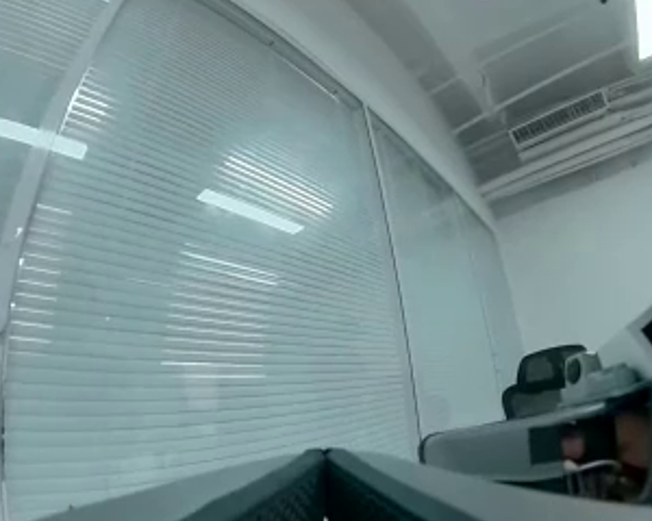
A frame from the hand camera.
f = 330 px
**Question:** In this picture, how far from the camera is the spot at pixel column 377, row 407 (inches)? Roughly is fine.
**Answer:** Looks like 34in.

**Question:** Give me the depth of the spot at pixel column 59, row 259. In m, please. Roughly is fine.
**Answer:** Estimated at 0.43m.

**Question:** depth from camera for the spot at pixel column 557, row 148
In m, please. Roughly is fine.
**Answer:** 2.36m.

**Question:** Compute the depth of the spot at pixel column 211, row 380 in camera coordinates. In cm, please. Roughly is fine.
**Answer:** Around 55cm.

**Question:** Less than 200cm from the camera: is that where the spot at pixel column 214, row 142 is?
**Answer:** Yes.

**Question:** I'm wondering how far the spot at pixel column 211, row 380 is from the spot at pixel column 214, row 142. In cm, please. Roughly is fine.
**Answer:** Around 55cm.

